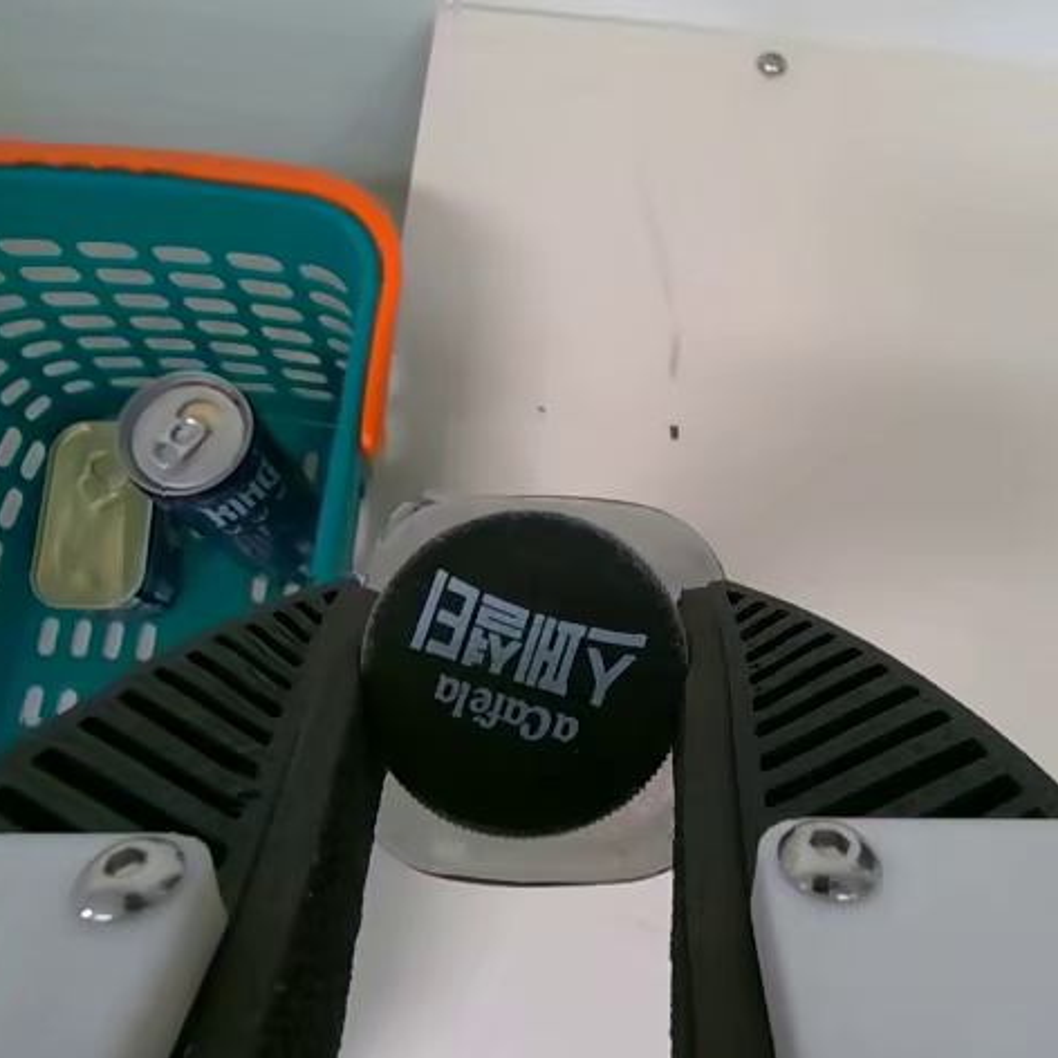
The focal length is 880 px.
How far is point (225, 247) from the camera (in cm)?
39.1
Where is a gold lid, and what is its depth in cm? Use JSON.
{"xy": [93, 527], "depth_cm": 44.5}
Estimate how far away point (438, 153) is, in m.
0.42
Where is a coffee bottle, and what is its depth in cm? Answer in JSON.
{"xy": [525, 675], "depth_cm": 10.3}
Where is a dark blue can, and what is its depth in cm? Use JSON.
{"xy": [218, 460], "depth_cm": 35.3}
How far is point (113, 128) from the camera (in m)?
0.53
